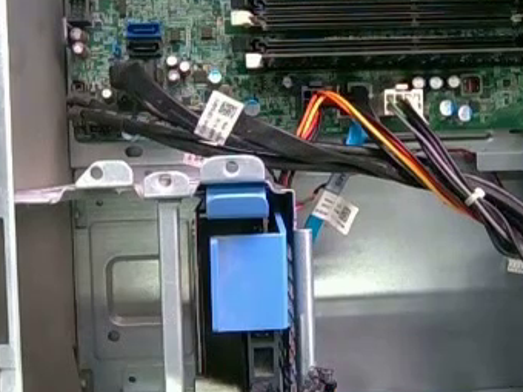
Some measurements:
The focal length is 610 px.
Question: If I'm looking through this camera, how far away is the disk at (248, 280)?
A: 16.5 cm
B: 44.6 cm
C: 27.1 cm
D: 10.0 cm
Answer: A: 16.5 cm

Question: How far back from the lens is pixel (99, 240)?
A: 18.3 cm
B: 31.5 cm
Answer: B: 31.5 cm

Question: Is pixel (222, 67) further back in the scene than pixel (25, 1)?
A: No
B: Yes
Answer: B: Yes

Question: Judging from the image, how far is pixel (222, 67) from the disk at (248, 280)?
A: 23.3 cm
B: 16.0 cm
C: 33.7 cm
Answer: B: 16.0 cm

